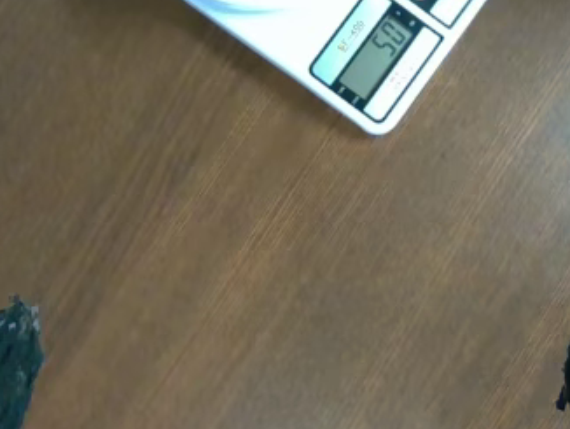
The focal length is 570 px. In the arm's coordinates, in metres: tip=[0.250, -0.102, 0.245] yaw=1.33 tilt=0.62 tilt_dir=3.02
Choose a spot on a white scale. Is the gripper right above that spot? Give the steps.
White scale: at (355, 11)
Spot straight below the gripper: (347, 265)
Error right in the image ≈ 0.006 m
Error up in the image ≈ 0.154 m
Image right, in the arm's axes = (cos(yaw), sin(yaw)) = (cos(1.33), sin(1.33)) = (0.238, 0.971)
Image up, in the arm's axes = (-sin(yaw), cos(yaw)) = (-0.971, 0.238)
Move = error right × image right + error up × image up = 0.006 × (0.238, 0.971) + 0.154 × (-0.971, 0.238) = (-0.148, 0.042) m
Target = tip + move = (0.250, -0.102) + (-0.148, 0.042) = (0.102, -0.060) m
Length of the move = √((-0.148)² + 0.042²) = 0.154 m
Lined up (within 0.02 m)? 0.154 ≥ 0.02, so no
